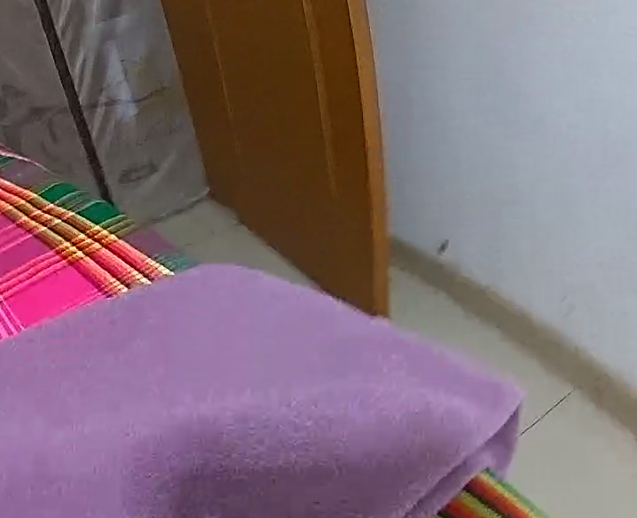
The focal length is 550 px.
- Check if the surface at (420, 318) is closer to camera than the surface at (316, 331). Reply YES or NO.
- NO.
- If I'm looking through this camera, how far away is the surface at (445, 50)? Tell me briefly.
- That's 112.3 centimetres.
- The surface at (153, 318) and the surface at (318, 114): how much farther off is the second one? Tell me briefly.
- The surface at (318, 114) is 98.9 centimetres farther back.
- Which has the larger distance to the camera, the surface at (286, 318) or the surface at (613, 385)? Tell me briefly.
- The farther one is the surface at (613, 385).
